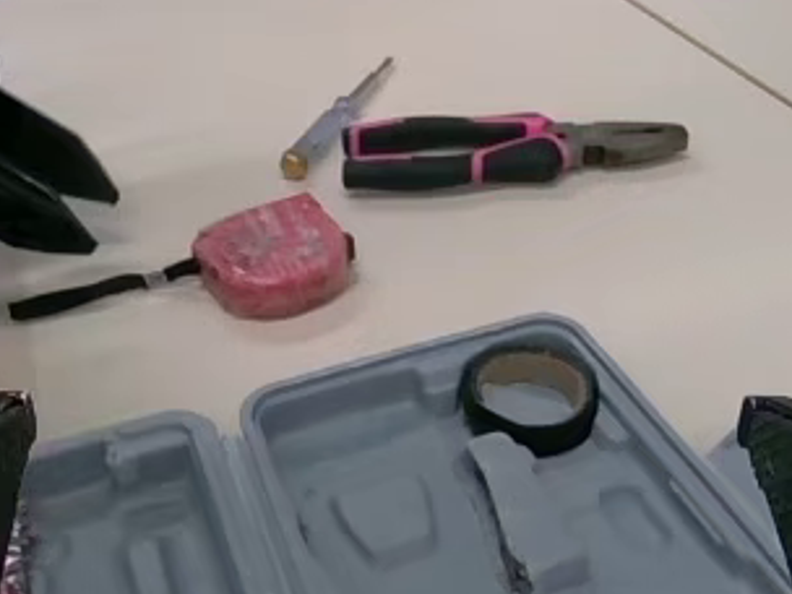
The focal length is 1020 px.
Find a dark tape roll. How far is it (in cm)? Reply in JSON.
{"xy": [558, 371], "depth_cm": 33.4}
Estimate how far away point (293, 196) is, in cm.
42.8
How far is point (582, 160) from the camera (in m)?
0.45
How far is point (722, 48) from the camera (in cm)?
54.2
